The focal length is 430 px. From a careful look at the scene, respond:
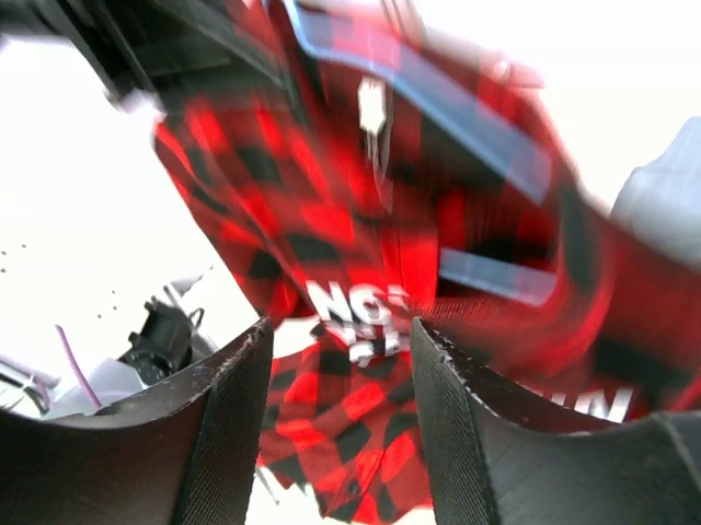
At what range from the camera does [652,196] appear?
0.509 metres

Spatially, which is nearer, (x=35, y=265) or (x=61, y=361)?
(x=35, y=265)

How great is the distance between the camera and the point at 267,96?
20.9 centimetres

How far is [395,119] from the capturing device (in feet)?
0.586

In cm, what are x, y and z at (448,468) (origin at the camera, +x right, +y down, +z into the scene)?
(2.1, 4.4, 9.3)

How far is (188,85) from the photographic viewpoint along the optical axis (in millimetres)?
220

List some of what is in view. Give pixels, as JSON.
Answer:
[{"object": "shirt", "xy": [372, 317]}]

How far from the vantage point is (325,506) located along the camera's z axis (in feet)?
1.386

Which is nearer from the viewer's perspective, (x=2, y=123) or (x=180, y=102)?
(x=180, y=102)

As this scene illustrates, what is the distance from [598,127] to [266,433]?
626 mm

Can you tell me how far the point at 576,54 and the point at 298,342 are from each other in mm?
650

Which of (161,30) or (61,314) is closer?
(161,30)

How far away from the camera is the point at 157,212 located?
0.790m

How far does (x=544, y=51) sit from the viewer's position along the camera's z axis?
0.740 meters

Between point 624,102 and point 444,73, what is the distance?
2.117ft

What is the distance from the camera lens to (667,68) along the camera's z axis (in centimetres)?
62.0

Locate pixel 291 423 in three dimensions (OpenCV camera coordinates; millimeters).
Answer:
(-63, 170, 461)

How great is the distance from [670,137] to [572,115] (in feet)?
0.494
